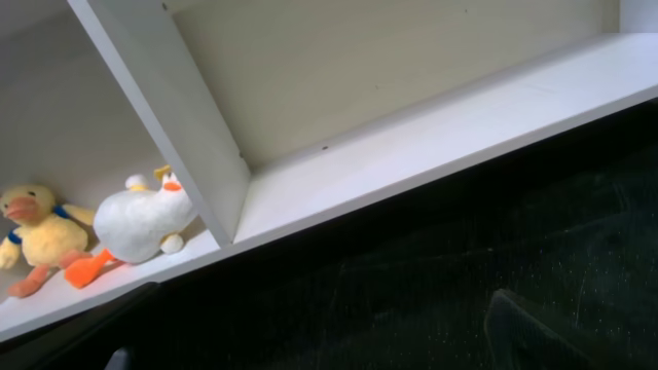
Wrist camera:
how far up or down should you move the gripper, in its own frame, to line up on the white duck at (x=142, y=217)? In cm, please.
down 11.3 centimetres
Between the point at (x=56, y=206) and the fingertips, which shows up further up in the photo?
the point at (x=56, y=206)
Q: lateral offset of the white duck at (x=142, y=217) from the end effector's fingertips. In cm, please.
left 19.1 centimetres
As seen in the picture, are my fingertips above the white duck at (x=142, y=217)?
no
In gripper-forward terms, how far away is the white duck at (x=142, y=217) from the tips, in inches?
approx. 8.2 inches
